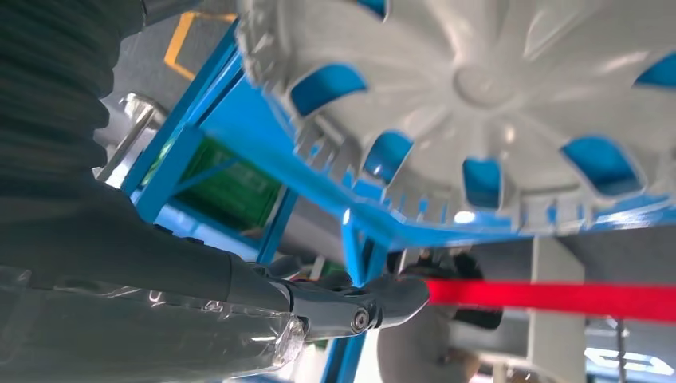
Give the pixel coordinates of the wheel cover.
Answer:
[495, 88]

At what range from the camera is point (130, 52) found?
1.352 metres
